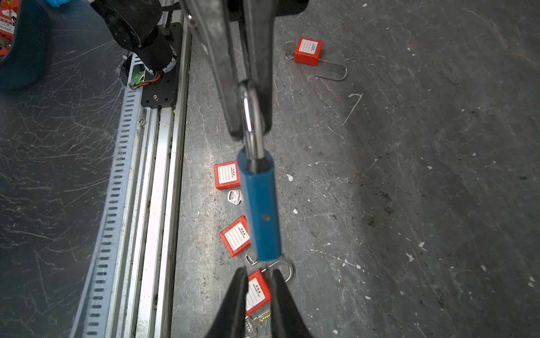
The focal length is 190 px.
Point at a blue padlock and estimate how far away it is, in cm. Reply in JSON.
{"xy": [261, 205], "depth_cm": 6.9}
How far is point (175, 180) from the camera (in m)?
0.344
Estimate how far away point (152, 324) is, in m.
0.289
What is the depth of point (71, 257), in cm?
32.2
